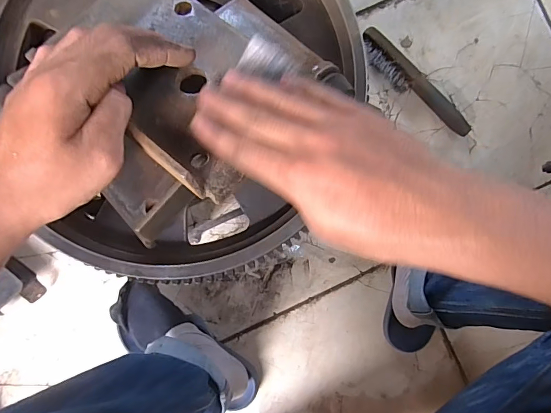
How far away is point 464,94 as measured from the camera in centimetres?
64.4

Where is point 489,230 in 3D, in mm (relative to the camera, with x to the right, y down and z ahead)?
(100, 12, 170)

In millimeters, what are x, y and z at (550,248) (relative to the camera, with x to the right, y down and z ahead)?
(126, 19, 164)

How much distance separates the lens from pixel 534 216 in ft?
0.556

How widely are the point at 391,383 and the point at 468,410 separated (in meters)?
0.310

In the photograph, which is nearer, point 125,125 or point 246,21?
point 125,125

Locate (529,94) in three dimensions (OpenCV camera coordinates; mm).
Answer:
(441, -191, 642)

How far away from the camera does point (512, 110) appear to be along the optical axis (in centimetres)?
63.8

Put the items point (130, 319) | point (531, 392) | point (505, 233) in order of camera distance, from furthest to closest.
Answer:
point (130, 319) > point (531, 392) > point (505, 233)

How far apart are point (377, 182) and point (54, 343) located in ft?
2.163

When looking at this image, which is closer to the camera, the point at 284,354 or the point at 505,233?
the point at 505,233

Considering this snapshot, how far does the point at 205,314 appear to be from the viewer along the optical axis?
637 millimetres

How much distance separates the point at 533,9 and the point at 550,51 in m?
0.077

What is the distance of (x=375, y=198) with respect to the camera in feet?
0.617

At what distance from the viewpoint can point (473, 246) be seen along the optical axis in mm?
171

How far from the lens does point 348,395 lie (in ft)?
2.040

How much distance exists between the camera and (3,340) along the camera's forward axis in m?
0.640

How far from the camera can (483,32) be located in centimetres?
64.9

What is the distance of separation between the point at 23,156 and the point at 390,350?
593 mm

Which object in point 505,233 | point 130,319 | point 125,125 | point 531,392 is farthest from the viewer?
point 130,319

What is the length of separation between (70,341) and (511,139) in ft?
2.661

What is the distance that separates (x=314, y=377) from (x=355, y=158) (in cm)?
53.1
